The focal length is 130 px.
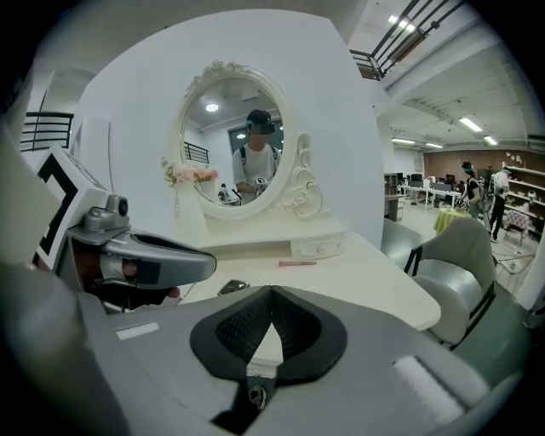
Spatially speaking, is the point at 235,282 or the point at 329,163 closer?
the point at 235,282

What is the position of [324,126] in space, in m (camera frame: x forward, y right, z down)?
(0.407, 0.203, -0.362)

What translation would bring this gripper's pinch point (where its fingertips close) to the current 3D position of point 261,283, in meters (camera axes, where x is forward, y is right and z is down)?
(0.226, -0.020, 0.120)

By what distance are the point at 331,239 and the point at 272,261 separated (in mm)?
210

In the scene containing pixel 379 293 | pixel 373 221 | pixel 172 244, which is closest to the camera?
pixel 172 244

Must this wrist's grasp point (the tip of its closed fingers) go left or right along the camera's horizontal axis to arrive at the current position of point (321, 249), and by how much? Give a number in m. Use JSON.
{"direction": "right", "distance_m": 0.161}

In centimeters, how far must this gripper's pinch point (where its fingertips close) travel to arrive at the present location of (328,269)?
30.0

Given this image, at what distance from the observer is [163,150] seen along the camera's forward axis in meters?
0.476

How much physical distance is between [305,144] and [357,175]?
25.0 centimetres

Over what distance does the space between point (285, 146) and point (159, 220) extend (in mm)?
758

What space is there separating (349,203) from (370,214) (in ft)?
0.432

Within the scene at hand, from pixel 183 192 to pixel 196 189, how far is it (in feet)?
0.317

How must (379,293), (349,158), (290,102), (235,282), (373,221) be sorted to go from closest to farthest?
(379,293) < (235,282) < (290,102) < (349,158) < (373,221)

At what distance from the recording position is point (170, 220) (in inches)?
23.04

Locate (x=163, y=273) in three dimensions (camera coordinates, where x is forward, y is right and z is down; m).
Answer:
(0.081, -0.087, 0.043)

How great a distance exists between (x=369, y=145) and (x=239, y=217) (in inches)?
24.74

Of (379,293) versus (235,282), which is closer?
(379,293)

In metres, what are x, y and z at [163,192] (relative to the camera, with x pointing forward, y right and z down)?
(0.545, -0.567, -0.147)

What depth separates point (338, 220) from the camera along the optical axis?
1.616 feet

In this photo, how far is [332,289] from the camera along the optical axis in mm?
266

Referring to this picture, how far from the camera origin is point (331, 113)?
39.2cm

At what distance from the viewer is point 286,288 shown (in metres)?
0.100

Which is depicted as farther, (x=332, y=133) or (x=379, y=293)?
(x=332, y=133)

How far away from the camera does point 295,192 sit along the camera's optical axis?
46.4 centimetres

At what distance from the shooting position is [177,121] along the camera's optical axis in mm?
411

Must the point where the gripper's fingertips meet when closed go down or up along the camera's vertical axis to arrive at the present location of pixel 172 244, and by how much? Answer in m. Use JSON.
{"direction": "up", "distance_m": 0.025}

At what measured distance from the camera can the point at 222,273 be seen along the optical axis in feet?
1.317
